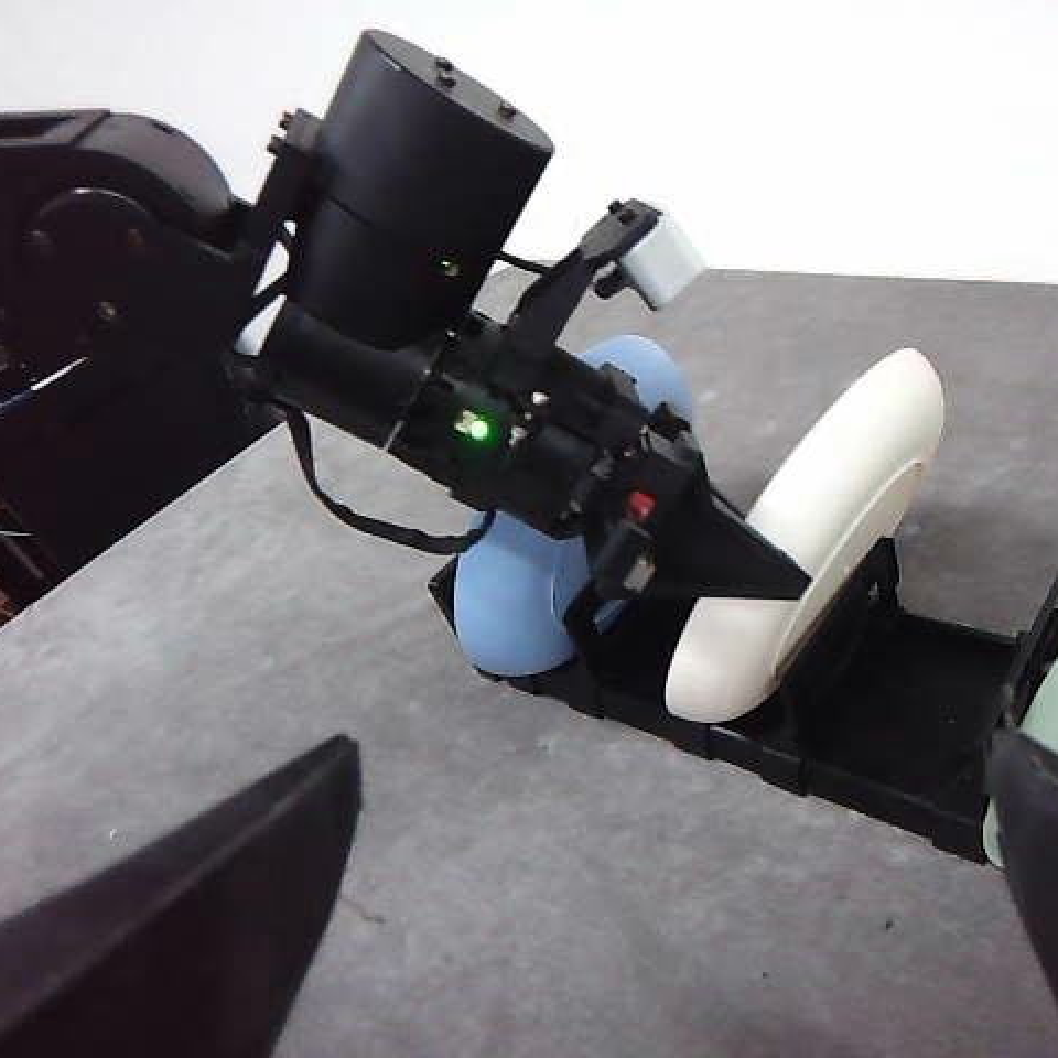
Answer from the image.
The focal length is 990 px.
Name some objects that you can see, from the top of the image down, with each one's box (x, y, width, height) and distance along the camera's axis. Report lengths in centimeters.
1. blue bowl: [454, 335, 238, 342], 47.8 cm
2. white bowl: [666, 348, 277, 375], 37.8 cm

